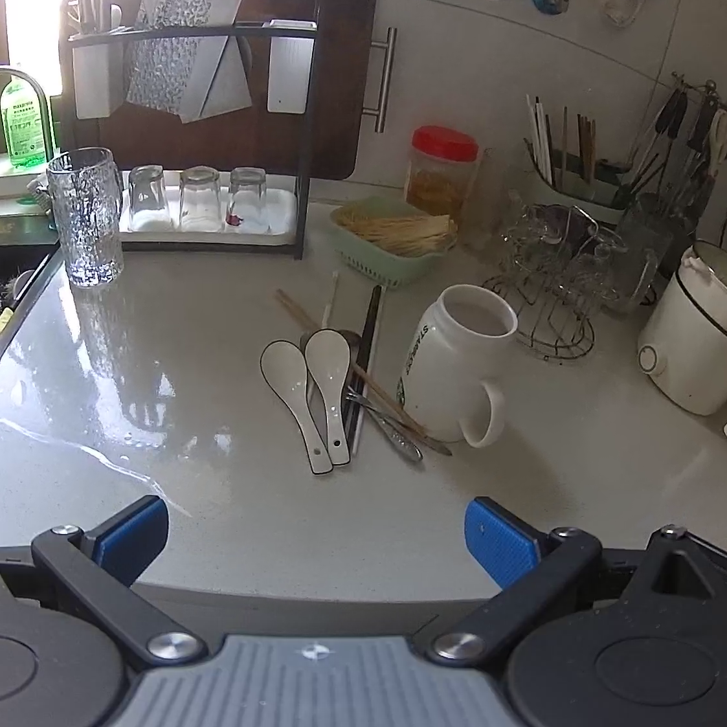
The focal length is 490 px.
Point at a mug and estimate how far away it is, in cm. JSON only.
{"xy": [456, 355], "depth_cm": 37.0}
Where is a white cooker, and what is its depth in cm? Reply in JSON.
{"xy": [715, 320], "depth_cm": 42.0}
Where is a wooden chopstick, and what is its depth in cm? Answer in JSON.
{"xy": [284, 299], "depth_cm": 54.9}
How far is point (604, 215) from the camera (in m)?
0.582
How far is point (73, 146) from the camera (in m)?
0.479
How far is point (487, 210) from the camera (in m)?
0.636
